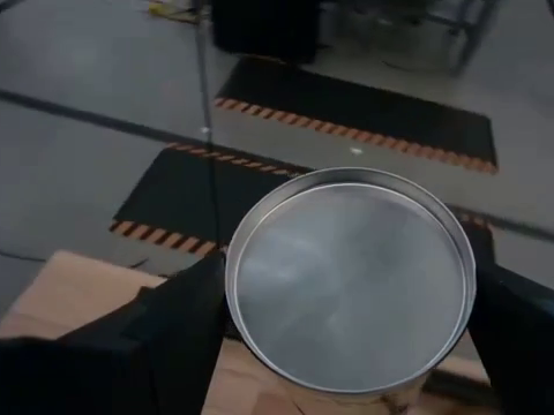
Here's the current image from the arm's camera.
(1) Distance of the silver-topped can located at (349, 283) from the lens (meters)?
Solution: 0.101
